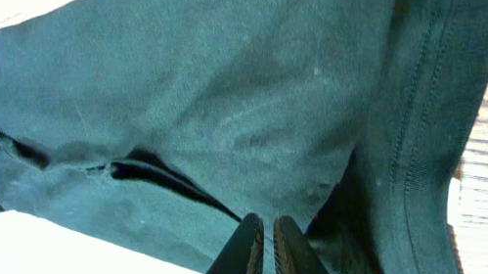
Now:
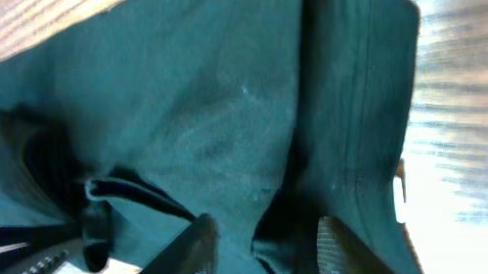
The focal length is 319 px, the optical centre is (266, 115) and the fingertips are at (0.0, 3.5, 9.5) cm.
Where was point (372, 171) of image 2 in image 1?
[425, 169]
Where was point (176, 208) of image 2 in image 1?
[205, 198]
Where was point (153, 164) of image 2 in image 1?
[180, 149]
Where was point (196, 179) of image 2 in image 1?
[234, 168]
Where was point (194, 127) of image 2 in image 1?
[243, 110]
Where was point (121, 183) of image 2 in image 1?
[144, 167]
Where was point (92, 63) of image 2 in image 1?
[116, 34]
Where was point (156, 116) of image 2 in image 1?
[188, 97]
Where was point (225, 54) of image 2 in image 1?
[287, 29]
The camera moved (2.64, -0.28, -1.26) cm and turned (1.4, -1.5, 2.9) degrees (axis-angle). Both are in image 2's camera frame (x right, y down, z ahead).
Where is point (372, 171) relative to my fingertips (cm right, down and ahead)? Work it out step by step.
In image 1: (425, 169)
Lens distortion: small
Without the rotation = (425, 169) rotated by (-1.4, 1.5, -2.9) degrees = (439, 169)
Disparity in x = 439 - 372 = 67 px
Pixels from centre = 439 - 266 = 173 px
Depth = (focal length * move right - pixels from centre * move ahead) / disparity = (319 * 2.64 - 173 * (-1.26)) / 67 = (842.16 - (-217.98)) / 67 = 1060.14 / 67 = 15.8 cm
Right of the camera = (x - centre x) * depth / focal length = (372 - 266) * 15.8 / 319 = 5.3 cm
Down from the camera = (y - centre y) * depth / focal length = (171 - 115) * 15.8 / 319 = 2.8 cm
Offset = (right, down, depth) - fingertips = (5.3, 2.8, 15.8) - (0.0, 3.5, 9.5) = (5.3, -0.7, 6.3) cm
Between the fingers? no
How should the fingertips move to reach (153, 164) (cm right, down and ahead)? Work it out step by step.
In image 1: (180, 149)
Lens distortion: small
Without the rotation = (180, 149) rotated by (-1.4, 1.5, -2.9) degrees = (191, 161)
Disparity in x = 191 - 153 = 38 px
Pixels from centre = 191 - 266 = -75 px
Depth = (focal length * move right - pixels from centre * move ahead) / disparity = (319 * 2.64 - (-75) * (-1.26)) / 38 = (842.16 - 94.5) / 38 = 747.66 / 38 = 19.7 cm
Right of the camera = (x - centre x) * depth / focal length = (153 - 266) * 19.7 / 319 = -7.0 cm
Down from the camera = (y - centre y) * depth / focal length = (164 - 115) * 19.7 / 319 = 3.0 cm
Offset = (right, down, depth) - fingertips = (-7.0, 3.0, 19.7) - (0.0, 3.5, 9.5) = (-7.0, -0.5, 10.2) cm
Between the fingers? no
